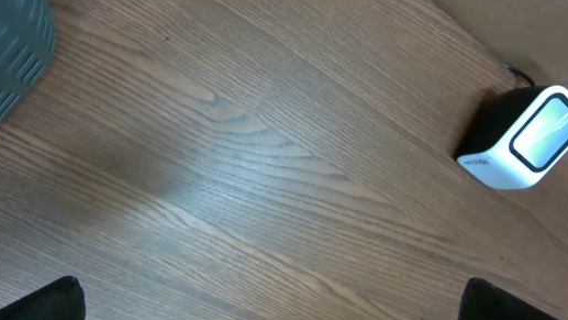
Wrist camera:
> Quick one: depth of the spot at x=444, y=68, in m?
Estimated at 0.486 m.
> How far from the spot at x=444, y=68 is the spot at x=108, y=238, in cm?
Close to 45.8 cm.
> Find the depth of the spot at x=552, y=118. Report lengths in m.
0.440 m from the camera.
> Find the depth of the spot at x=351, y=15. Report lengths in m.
That's 0.434 m.
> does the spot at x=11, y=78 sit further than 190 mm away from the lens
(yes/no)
Yes
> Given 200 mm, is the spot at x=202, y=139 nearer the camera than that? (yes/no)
No
